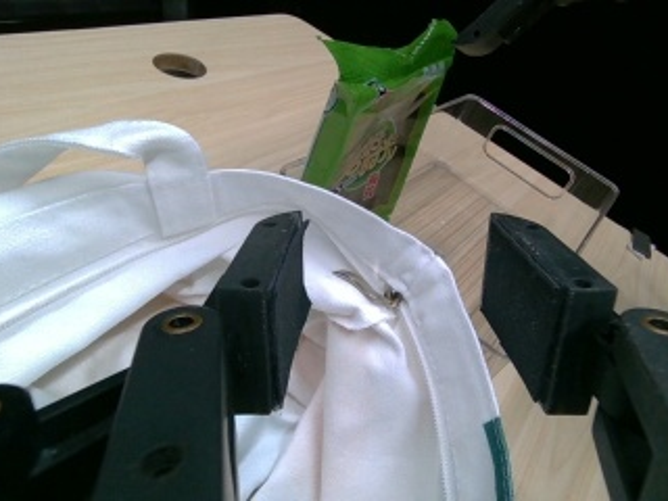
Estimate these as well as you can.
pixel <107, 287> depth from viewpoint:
7.5 in
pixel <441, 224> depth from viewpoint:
15.4 in
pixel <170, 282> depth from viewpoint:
8.1 in
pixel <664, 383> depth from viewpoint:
2.3 in
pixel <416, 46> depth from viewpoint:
9.6 in
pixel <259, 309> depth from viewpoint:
3.1 in
